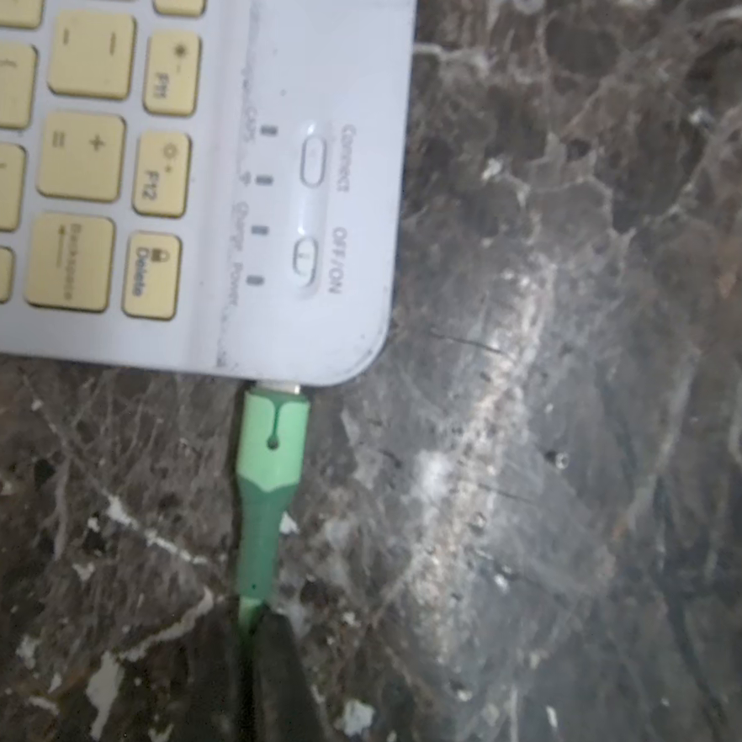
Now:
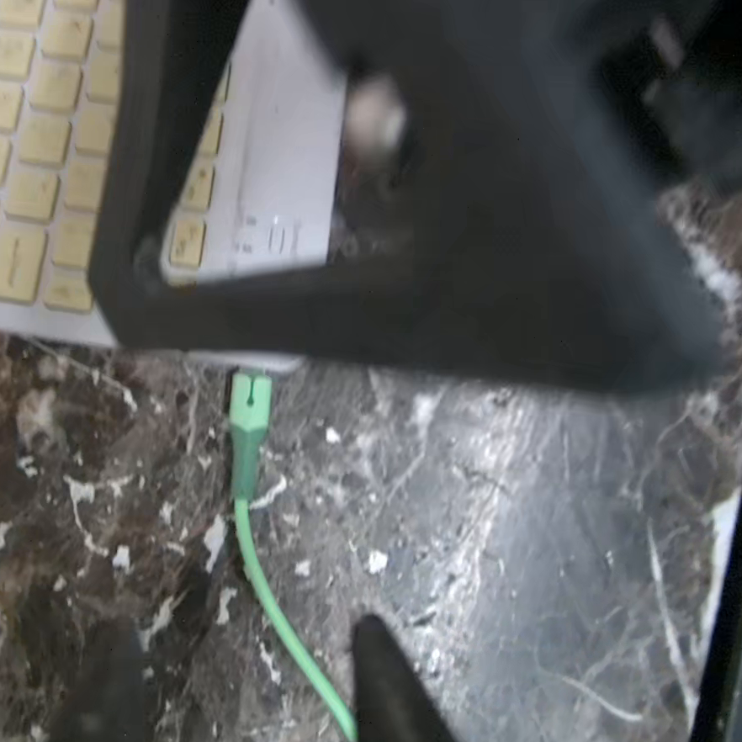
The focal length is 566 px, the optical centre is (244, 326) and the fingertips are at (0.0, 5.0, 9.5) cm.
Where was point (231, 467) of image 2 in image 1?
[125, 577]
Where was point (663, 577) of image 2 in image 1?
out of view
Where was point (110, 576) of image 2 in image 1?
out of view
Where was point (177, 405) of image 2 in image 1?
[37, 481]
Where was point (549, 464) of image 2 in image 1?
[635, 557]
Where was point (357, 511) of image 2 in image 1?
[326, 640]
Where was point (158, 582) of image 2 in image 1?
out of view
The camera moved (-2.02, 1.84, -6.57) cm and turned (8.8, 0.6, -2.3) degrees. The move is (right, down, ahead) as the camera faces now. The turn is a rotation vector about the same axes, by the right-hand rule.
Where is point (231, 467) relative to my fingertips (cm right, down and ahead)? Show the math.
In image 1: (125, 577)
Lens distortion: small
Corrected for the turn = (125, 577) rotated by (-8.8, -0.6, 2.3) degrees = (96, 685)
Disparity in y = 685 - 467 = 218 px
Pixels from centre = 685 - 326 = 359 px
Depth = (focal length * move down - pixels from centre * move ahead) / disparity = (566 * 1.84 - 359 * (-6.57)) / 218 = (1041.44 - (-2358.63)) / 218 = 3400.07 / 218 = 15.6 cm
Right of the camera: about -0.4 cm
Down from the camera: about 3.6 cm
From the fingertips = (right, down, depth) - fingertips = (-0.4, 3.6, 15.6) - (0.0, 5.0, 9.5) = (-0.4, -1.4, 6.1) cm
If I closed now, would that point be between the fingertips? no
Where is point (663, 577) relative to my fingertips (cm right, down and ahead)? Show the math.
In image 1: out of view, so can't triangulate
Depth by eye: about 15.1 cm
Right of the camera: about 11.2 cm
Down from the camera: about 6.3 cm
From the fingertips = (right, down, depth) - fingertips = (11.2, 6.3, 15.1) - (0.0, 5.0, 9.5) = (11.2, 1.3, 5.6) cm
If I closed now, would that point be between the fingertips? no
